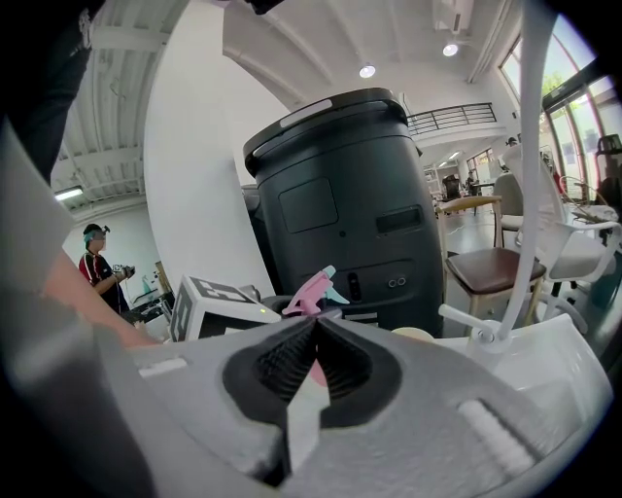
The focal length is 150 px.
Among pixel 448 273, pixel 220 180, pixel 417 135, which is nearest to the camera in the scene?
pixel 220 180

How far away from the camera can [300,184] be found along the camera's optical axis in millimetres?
378

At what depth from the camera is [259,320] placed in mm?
100

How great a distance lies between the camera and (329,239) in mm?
387

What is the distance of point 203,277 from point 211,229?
0.12 metres

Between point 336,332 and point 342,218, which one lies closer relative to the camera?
point 336,332

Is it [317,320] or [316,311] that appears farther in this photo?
[316,311]

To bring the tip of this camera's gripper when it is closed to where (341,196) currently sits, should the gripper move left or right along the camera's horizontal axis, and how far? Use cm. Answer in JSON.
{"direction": "right", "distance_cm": 7.7}

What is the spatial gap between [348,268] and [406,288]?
17.5cm

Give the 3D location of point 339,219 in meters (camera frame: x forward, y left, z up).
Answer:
(0.367, -0.066, 0.069)

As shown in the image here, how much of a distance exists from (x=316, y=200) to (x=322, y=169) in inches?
3.21

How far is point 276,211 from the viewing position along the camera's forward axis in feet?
1.41

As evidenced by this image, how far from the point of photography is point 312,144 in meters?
0.34

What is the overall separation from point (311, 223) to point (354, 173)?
0.17 metres

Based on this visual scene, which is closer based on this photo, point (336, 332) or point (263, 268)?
point (336, 332)

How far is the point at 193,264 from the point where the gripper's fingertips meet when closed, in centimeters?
30.0

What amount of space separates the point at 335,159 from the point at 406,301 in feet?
1.42

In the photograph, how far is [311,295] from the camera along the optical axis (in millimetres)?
206

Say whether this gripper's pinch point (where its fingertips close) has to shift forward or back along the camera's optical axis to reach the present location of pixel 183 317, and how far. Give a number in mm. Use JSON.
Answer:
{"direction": "back", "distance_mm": 23}

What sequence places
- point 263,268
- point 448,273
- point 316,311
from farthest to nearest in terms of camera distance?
point 448,273 → point 263,268 → point 316,311

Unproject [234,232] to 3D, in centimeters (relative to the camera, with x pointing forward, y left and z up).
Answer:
(36.4, 21.1, 3.6)

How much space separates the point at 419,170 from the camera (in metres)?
0.31

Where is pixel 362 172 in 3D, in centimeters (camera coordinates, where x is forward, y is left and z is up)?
(32.7, -11.8, 17.9)

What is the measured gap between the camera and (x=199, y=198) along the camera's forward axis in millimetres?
289

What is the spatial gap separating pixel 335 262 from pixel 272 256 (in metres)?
0.23

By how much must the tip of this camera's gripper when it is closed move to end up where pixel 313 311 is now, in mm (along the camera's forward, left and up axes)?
(89, -7, -38)

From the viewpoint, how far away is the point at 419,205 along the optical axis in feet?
1.04
